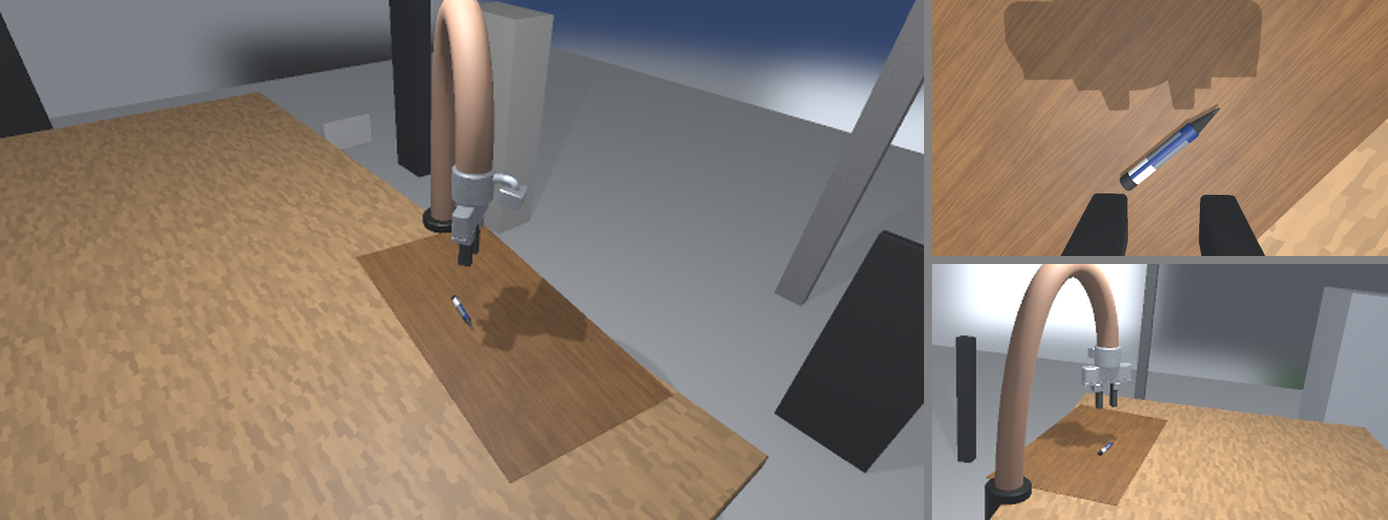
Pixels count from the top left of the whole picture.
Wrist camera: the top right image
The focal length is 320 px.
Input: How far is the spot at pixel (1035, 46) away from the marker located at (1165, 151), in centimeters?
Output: ~11.2 cm.
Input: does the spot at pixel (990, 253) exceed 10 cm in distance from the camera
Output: Yes.
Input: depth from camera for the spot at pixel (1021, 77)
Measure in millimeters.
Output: ~218 mm.
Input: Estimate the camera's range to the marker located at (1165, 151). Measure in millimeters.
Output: ~221 mm.
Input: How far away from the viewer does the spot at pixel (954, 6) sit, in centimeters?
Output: ~20.7 cm.
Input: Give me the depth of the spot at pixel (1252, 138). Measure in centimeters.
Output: ~23.3 cm.
